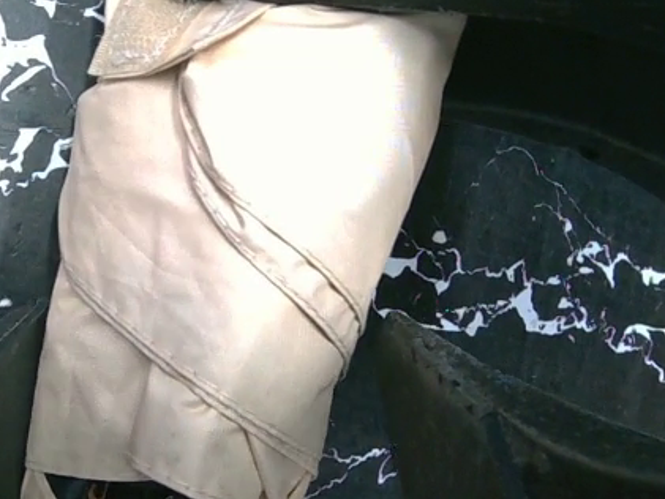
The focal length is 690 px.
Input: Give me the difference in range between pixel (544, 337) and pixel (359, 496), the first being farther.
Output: 0.037 m
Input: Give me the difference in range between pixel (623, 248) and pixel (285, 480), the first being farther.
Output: 0.127 m
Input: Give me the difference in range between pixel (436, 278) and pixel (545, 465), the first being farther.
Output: 0.124 m
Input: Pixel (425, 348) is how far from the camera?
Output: 0.125 m
